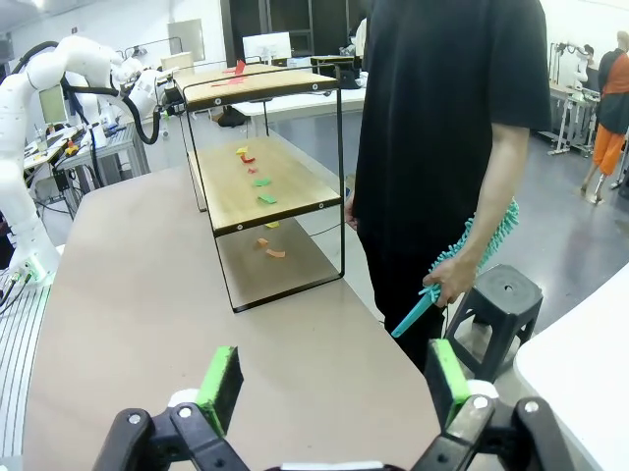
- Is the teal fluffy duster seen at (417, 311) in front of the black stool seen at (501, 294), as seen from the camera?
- Yep
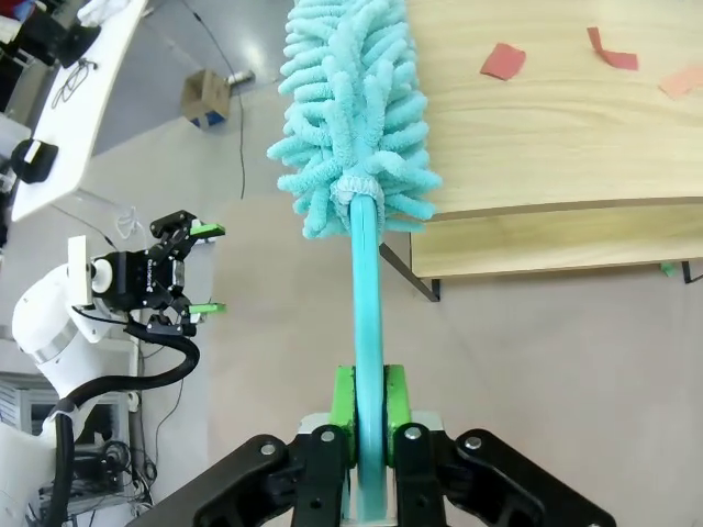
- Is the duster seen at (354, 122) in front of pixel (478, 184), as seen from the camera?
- Yep
